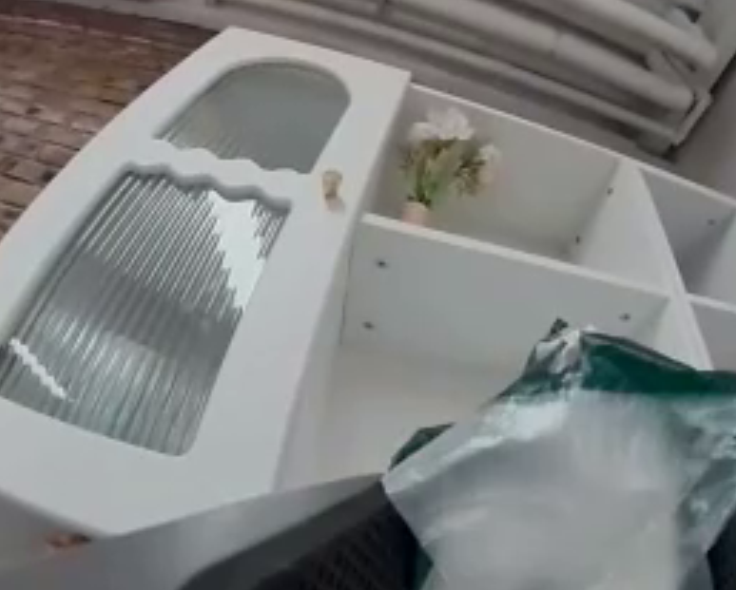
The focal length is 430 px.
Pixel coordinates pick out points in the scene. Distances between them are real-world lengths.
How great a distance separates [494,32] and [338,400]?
3.664ft

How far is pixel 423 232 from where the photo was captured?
0.472 meters

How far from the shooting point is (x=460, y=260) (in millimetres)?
484

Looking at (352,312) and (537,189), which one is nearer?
(352,312)

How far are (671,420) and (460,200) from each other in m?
0.813

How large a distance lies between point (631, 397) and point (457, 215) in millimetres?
821

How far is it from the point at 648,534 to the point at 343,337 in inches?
23.09

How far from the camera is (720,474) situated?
50 mm

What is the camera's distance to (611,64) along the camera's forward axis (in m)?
1.056

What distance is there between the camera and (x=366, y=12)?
4.021 ft

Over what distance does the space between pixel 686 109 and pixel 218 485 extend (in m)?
1.549

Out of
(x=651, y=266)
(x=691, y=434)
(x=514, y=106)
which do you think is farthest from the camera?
(x=514, y=106)

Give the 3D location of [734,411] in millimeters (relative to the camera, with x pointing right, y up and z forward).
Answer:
(55, -21, 50)

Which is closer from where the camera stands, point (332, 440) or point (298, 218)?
point (298, 218)

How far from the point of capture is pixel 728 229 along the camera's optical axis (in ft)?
2.169

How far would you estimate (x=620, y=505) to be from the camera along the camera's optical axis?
0.056m

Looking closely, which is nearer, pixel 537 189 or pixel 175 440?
pixel 175 440

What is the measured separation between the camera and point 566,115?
1.320m

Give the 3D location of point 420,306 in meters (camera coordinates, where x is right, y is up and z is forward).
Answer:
(0.066, -0.015, 0.559)

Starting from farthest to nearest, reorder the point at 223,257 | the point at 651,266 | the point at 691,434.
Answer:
the point at 651,266 → the point at 223,257 → the point at 691,434

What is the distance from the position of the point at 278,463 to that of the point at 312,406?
0.452 feet

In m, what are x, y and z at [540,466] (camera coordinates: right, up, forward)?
(0.025, -0.028, 0.062)

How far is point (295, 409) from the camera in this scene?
341mm
